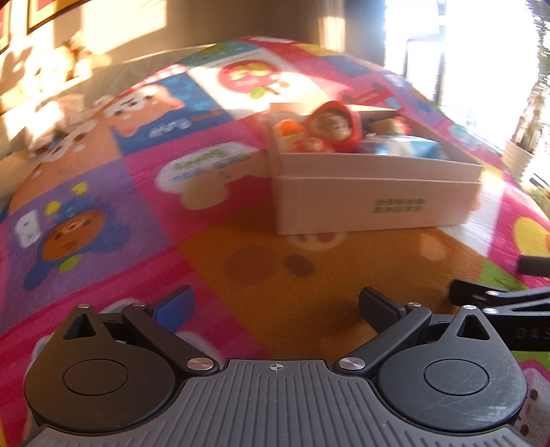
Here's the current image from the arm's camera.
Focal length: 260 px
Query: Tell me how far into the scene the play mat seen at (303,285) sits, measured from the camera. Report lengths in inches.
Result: In this image, the depth of the play mat seen at (303,285) is roughly 6.4 inches.
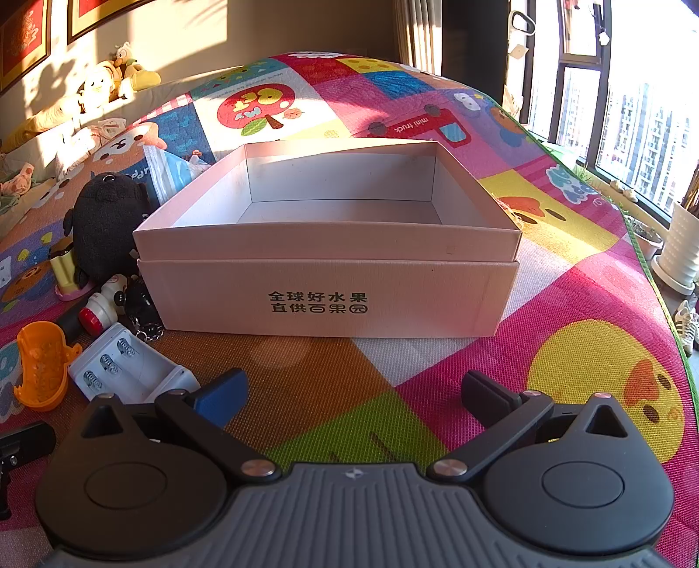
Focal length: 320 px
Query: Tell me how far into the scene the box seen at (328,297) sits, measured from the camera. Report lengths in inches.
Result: In this image, the depth of the box seen at (328,297) is roughly 6.2 inches.
